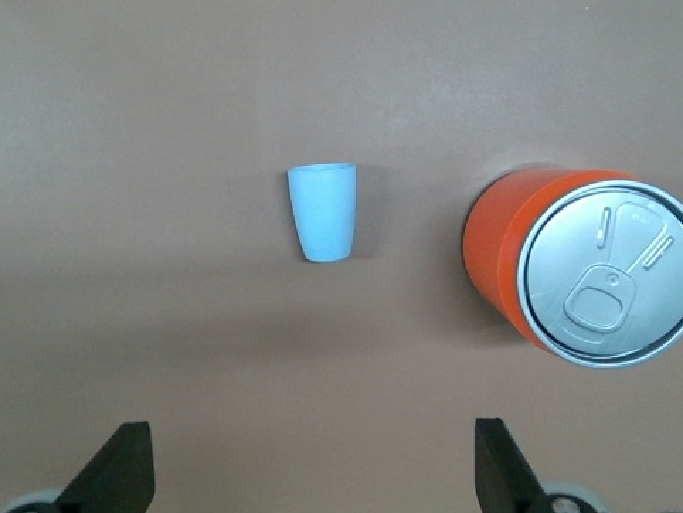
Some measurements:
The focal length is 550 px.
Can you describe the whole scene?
The camera looks at a plain greyish-brown surface with a light blue tapered cup near the middle. To the right is an orange can with its silver lid facing the camera. Two black gripper fingers poke in from the bottom left and bottom right.
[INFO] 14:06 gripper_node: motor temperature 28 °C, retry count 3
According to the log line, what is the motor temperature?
The motor temperature is 28 °C.
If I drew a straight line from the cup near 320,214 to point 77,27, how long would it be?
~37.3 centimeters
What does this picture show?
A small blue cup and an orange can with a silver pull-tab lid are on a plain greyish-brown surface, with two dark gripper fingers at the bottom edge.
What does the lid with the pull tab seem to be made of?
It seems to be made of silvery metal.
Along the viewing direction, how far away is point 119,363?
~71.4 centimeters
